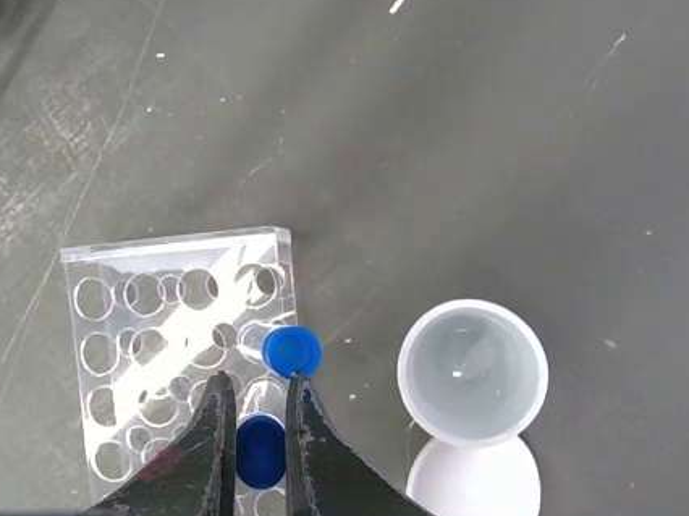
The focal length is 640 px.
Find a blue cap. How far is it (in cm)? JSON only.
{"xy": [290, 348], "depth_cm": 15.2}
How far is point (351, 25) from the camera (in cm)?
22.8
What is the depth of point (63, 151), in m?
0.249
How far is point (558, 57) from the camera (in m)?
0.217
